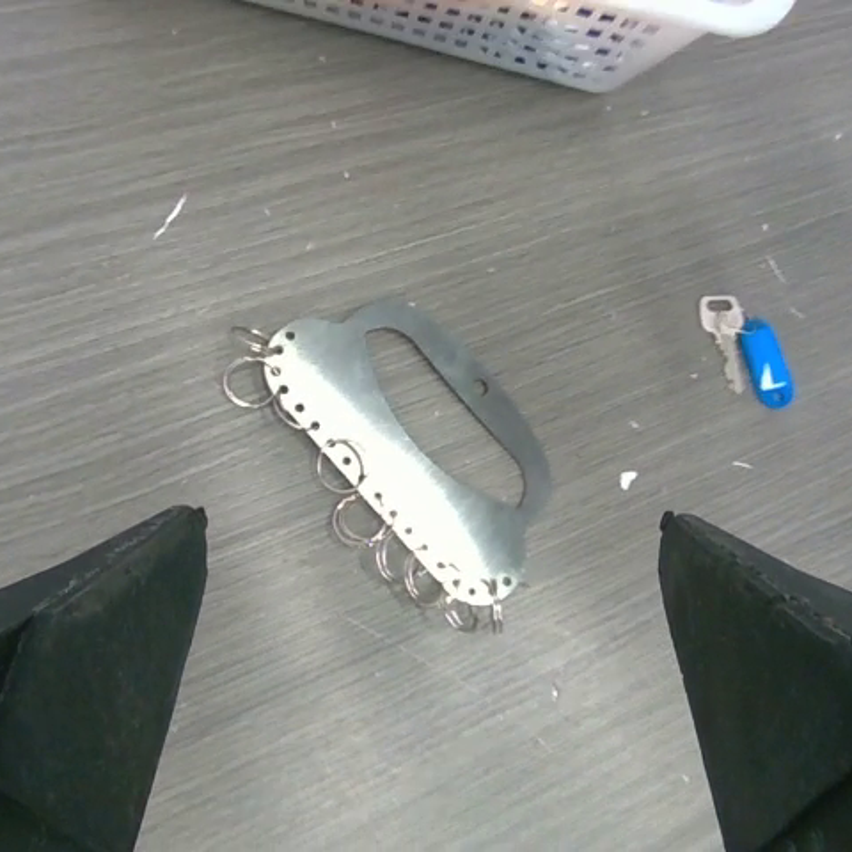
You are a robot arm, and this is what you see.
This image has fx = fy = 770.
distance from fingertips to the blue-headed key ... 305 millimetres.
